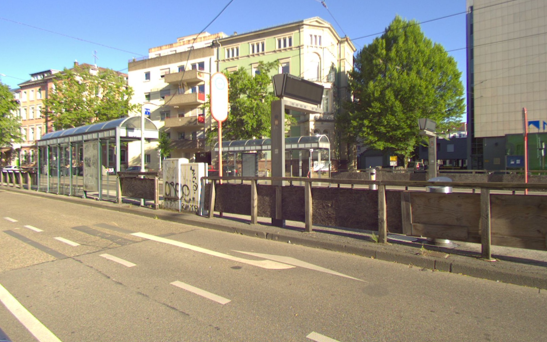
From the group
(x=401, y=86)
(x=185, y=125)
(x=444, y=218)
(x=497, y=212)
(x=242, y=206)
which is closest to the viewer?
(x=497, y=212)

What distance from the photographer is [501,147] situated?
33.8 m

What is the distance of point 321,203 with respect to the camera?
6414mm

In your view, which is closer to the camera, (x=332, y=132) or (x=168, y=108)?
(x=332, y=132)

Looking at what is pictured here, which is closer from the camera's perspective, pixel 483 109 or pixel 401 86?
pixel 401 86

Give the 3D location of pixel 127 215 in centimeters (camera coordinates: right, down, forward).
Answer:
(-423, 125, 953)

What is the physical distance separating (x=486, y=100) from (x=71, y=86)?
46699mm

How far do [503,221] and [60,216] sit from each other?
1034 cm

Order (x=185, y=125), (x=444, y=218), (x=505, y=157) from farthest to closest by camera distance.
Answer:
(x=185, y=125) → (x=505, y=157) → (x=444, y=218)

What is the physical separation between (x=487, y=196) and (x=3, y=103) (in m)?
69.0

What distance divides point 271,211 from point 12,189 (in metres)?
18.9

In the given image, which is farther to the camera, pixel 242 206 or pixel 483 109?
pixel 483 109

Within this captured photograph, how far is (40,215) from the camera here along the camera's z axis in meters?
9.72

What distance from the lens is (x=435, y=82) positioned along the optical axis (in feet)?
95.3

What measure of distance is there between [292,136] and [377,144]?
9.56 meters

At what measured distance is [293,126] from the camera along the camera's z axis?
30675mm

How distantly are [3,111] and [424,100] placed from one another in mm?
60202

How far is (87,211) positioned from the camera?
33.7ft

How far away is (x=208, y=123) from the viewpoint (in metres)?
40.6

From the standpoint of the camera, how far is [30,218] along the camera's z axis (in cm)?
905

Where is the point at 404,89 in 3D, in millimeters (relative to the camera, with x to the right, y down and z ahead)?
(10819, -6609, 28384)

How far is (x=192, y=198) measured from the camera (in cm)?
881

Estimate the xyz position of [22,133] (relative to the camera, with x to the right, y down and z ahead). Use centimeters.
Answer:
(-4526, -650, 5802)
